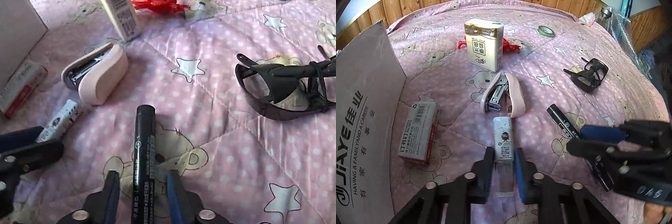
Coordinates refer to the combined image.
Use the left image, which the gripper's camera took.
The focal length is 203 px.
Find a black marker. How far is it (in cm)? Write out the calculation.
Position in the image: (141, 186)
Edges: (131, 206), (154, 206)
Apparent size = 154 - 131 = 23 px
Actual size ≈ 1.3 cm
Distance = focal length * actual size / apparent size = 203 * 1.3 / 23 = 11.5 cm
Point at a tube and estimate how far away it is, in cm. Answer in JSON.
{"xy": [63, 117], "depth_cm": 15.9}
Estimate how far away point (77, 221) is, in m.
0.074
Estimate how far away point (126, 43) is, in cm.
20.2
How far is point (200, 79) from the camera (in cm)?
15.6
